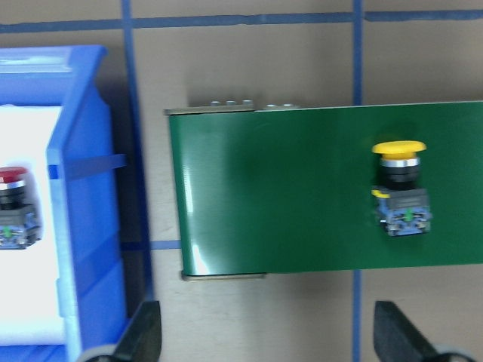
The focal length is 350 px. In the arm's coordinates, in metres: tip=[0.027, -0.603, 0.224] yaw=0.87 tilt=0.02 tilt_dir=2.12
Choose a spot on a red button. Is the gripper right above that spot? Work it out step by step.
Red button: at (9, 173)
Spot straight below the gripper: (257, 227)
Offset right in the picture ~ -0.235 m
Offset up in the picture ~ 0.054 m
Picture right, in the arm's axes = (cos(yaw), sin(yaw)) = (cos(0.87), sin(0.87)) = (0.645, 0.764)
Picture up, in the arm's axes = (-sin(yaw), cos(yaw)) = (-0.764, 0.645)
Move = offset right * picture right + offset up * picture up = -0.235 * (0.645, 0.764) + 0.054 * (-0.764, 0.645) = (-0.193, -0.145) m
New position = tip + move = (0.027, -0.603) + (-0.193, -0.145) = (-0.166, -0.748) m
Distance to move = sqrt((-0.193)**2 + (-0.145)**2) = 0.241 m
Lined up (within 0.02 m)? 0.241 >= 0.02, so no
